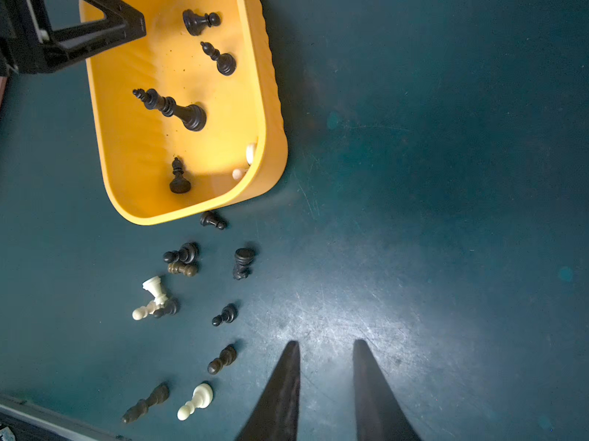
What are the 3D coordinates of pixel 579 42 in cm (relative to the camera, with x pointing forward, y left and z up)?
(15.9, -20.9, 12.2)

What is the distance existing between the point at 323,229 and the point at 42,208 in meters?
0.420

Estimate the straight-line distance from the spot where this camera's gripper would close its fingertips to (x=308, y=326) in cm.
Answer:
15.0

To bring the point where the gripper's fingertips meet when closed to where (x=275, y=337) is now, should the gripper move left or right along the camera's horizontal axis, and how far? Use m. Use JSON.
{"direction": "left", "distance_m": 0.027}

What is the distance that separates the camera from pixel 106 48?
0.201 meters

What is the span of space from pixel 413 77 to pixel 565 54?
0.105 metres

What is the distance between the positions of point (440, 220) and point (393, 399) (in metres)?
0.166

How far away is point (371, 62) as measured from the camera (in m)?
0.216

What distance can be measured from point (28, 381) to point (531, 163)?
0.663 meters

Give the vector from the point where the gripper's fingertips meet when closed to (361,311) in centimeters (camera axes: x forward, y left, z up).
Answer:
(12.4, -5.1, -2.7)

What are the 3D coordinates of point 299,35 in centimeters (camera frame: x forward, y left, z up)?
(24.2, -0.6, 17.1)

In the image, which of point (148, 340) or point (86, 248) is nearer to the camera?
point (148, 340)

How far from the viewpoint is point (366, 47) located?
0.714ft

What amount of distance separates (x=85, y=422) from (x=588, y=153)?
0.602 meters

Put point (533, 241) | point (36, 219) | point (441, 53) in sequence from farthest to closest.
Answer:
point (36, 219)
point (441, 53)
point (533, 241)

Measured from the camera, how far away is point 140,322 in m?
0.321

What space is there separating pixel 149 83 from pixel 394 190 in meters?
0.284

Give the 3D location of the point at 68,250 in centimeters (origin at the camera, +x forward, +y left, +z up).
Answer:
(37.2, 30.8, -3.8)

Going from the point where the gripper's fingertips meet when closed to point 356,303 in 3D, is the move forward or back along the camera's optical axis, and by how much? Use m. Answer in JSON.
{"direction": "forward", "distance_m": 0.126}

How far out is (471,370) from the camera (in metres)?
0.186

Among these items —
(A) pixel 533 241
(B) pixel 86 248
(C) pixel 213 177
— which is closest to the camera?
(A) pixel 533 241

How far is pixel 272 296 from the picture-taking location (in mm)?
253

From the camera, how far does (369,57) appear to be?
217mm

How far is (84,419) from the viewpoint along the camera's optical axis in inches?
14.15

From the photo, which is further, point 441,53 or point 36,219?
point 36,219

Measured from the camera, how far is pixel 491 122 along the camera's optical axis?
181 millimetres

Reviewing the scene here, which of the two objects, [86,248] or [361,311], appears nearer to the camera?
[361,311]
